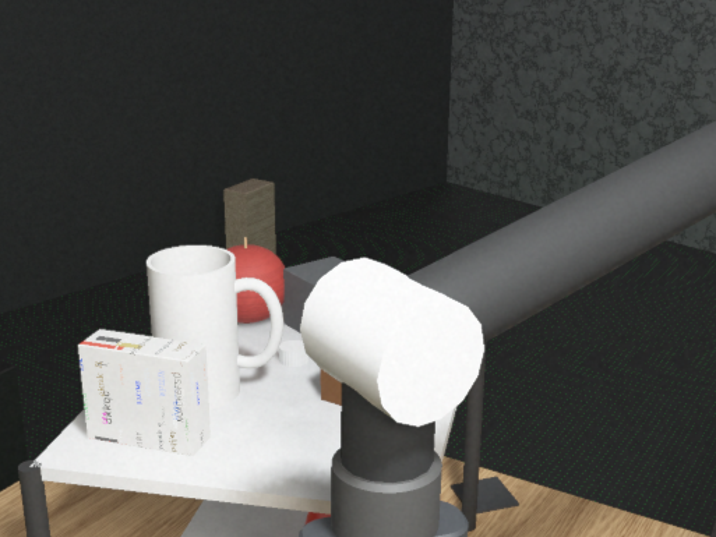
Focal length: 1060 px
Camera-to-cap at [292, 353] range in meters? Just the number.
0.908
Camera-to-surface at [332, 421] range in meters? Just the number.
0.822
Camera-to-tile at [490, 495] range in meters? Just the number.
1.165
Camera-to-mug at [208, 311] range in meters? Just the number.
0.811
Camera-to-box at [145, 391] range in meters? Just the number.
0.766
Camera-to-surface at [385, 479] range in meters? Just the number.
0.543
How far from the mug at [208, 311] is the box at [145, 391] in meters? Just the number.
0.082
